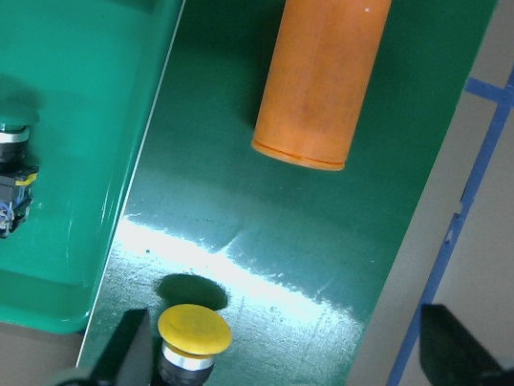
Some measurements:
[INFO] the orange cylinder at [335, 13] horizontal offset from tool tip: Right: 23 millimeters
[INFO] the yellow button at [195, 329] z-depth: 228 millimeters
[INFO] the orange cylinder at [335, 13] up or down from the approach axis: Up
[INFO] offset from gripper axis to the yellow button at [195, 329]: Left: 40 millimeters / down: 38 millimeters
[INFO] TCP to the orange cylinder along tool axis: 31 millimeters
